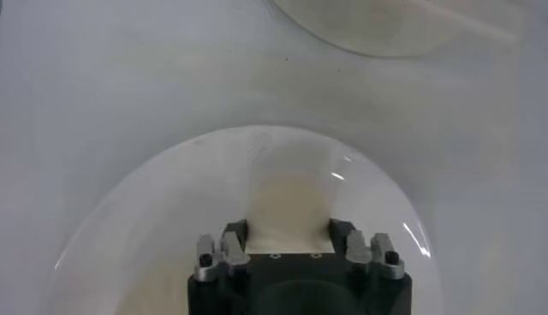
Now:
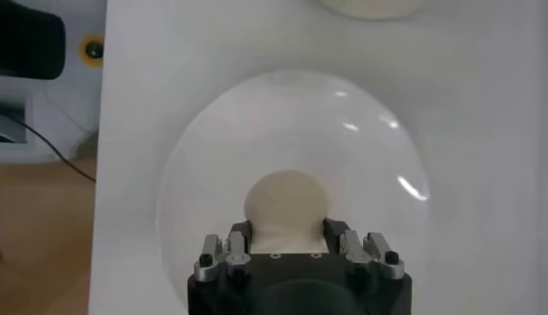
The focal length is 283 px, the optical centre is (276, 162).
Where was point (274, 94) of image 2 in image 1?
[234, 153]
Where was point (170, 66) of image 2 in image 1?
[91, 105]
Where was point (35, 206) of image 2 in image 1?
out of view
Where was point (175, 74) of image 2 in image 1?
[96, 116]
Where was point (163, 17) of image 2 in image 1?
[85, 36]
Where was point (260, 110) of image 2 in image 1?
[213, 175]
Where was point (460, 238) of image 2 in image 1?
out of view
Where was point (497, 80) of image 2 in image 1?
[532, 137]
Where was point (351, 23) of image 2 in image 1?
[349, 56]
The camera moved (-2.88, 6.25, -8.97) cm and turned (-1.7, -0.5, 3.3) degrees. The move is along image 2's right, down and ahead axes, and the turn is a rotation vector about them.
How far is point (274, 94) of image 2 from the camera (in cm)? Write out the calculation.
Same point in image 1: (234, 153)
Lens distortion: small
Without the rotation = (234, 153) rotated by (1.7, 0.5, -3.3) degrees = (236, 147)
Shift in y = 147 − 94 = 53 px
Pixels from centre = 147 − 162 = -15 px
Depth = (focal length × move down − pixels from centre × move ahead) ÷ shift = (283 × 6.25 − (-15) × (-8.97)) ÷ 53 = (1768.75 − 134.55) ÷ 53 = 1634.2 ÷ 53 = 30.8 cm
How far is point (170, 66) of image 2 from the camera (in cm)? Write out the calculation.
Same point in image 1: (91, 105)
Lens distortion: small
Without the rotation = (91, 105) rotated by (1.7, 0.5, -3.3) degrees = (90, 107)
Shift in x = 90 − 170 = -80 px
Pixels from centre = 90 − 276 = -186 px
Depth = (focal length × move right − pixels from centre × move ahead) ÷ shift = (283 × (-2.88) − (-186) × (-8.97)) ÷ (-80) = (-815.04 − 1668.42) ÷ (-80) = -2483.46 ÷ (-80) = 31.0 cm
